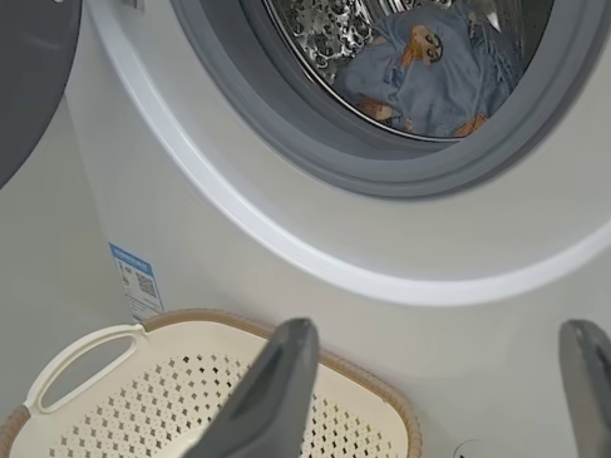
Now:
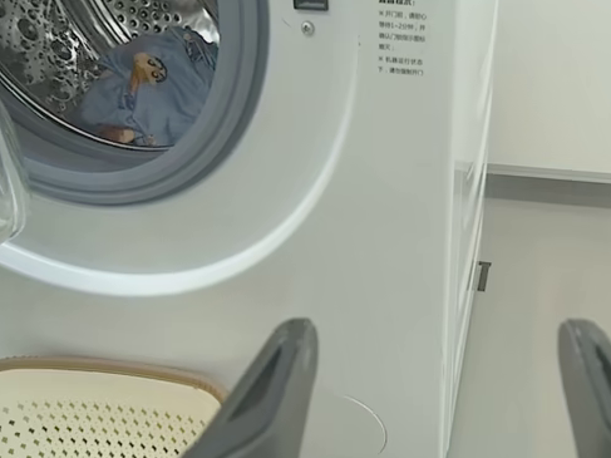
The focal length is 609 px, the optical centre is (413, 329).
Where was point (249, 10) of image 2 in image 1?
[592, 11]
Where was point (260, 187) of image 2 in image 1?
[528, 217]
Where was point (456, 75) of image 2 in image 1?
out of view
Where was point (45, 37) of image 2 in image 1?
out of view
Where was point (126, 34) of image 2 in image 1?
out of view
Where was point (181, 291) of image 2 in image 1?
[401, 302]
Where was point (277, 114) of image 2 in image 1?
[581, 142]
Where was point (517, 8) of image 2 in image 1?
out of view
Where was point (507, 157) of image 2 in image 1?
out of view
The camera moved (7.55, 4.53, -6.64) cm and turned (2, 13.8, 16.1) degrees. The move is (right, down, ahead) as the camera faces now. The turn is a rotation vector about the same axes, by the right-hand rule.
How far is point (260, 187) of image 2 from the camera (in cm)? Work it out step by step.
Match in image 1: (528, 217)
Lens distortion: small
Corrected for the turn = (528, 217) rotated by (-2, -13.8, -16.1) degrees = (350, 233)
Disparity in x = 350 - 260 = 90 px
Pixels from centre = 350 - 413 = -63 px
Depth = (focal length * move right - pixels from centre * move ahead) / disparity = (609 * 7.55 - (-63) * (-6.64)) / 90 = (4597.95 - 418.32) / 90 = 4179.63 / 90 = 46.4 cm
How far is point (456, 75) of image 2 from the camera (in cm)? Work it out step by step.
Match in image 1: out of view, so can't triangulate
Depth by eye ~ 38.3 cm
